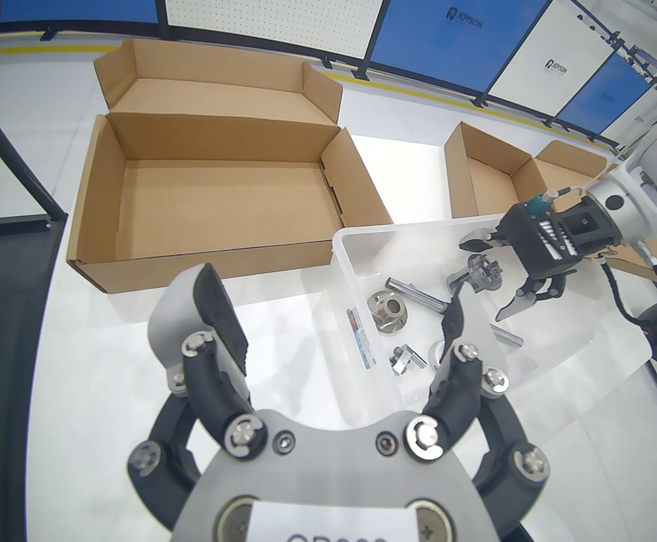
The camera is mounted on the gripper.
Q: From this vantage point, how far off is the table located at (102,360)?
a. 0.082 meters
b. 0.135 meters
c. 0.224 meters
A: c
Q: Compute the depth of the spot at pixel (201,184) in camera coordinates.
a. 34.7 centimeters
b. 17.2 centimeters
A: a
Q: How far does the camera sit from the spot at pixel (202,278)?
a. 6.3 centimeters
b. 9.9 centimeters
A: b
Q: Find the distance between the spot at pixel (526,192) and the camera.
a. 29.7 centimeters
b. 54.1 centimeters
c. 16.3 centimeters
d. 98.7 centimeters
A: b
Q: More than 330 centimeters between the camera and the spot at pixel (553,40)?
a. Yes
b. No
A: b
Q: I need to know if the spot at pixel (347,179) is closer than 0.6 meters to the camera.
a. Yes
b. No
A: a
